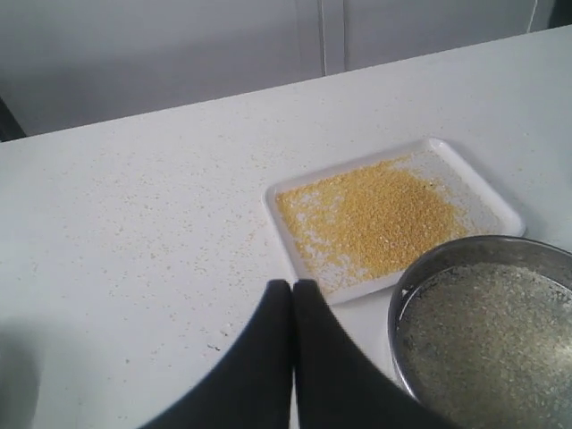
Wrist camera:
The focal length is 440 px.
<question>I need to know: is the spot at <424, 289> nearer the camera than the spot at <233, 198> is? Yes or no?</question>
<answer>yes</answer>
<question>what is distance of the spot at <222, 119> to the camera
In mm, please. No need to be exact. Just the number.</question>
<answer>691</answer>
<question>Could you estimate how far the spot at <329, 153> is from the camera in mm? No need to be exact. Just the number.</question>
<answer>602</answer>
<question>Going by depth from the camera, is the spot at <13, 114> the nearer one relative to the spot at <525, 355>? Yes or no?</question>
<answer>no</answer>
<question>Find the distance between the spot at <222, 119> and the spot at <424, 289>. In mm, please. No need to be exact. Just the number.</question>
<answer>409</answer>
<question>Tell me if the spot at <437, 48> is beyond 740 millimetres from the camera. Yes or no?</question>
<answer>yes</answer>
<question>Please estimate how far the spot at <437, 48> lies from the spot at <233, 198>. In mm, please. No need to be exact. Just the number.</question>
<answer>754</answer>
